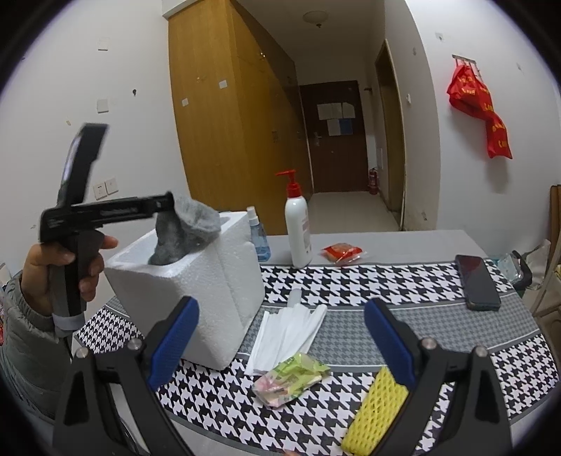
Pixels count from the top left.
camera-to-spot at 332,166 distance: 3650 millimeters.
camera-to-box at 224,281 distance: 252 millimeters.
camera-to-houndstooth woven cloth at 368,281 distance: 371 millimeters.
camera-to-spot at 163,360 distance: 66 millimeters.
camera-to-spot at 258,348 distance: 274 millimeters.
